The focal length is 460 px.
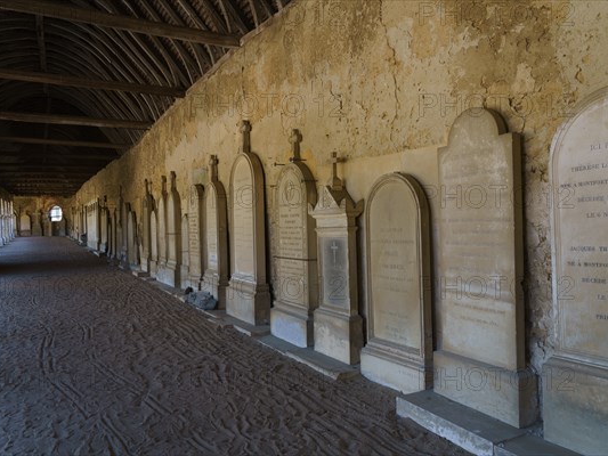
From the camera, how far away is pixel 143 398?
3702 millimetres

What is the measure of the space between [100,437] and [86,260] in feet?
54.0

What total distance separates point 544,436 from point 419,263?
4.49 feet

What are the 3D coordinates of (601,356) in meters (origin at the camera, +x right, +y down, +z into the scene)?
(1.54, 0.66, 2.36)

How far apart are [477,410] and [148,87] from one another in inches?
336

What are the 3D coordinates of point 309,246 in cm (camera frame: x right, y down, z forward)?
(6, 20, 495)

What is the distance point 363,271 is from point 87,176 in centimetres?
3102

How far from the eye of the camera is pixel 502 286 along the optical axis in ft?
9.39

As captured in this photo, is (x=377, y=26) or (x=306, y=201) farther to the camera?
(x=306, y=201)

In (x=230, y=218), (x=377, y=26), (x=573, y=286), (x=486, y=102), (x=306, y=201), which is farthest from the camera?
(x=230, y=218)

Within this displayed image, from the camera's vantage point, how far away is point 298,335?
5051 millimetres

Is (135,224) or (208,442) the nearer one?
(208,442)

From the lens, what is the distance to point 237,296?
6.54 m

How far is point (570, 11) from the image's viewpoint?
2.54 m

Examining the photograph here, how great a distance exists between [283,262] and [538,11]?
364cm

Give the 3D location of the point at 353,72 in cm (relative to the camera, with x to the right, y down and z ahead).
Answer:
(47, -149, 436)

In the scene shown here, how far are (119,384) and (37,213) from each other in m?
51.8

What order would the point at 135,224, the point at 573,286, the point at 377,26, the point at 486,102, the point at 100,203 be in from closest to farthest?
the point at 573,286, the point at 486,102, the point at 377,26, the point at 135,224, the point at 100,203

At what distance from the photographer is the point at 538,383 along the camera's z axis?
2773 millimetres

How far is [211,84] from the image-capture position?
8189 mm

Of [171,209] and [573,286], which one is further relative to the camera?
[171,209]

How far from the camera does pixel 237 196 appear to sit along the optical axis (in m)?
6.73

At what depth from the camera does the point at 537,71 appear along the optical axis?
274 cm
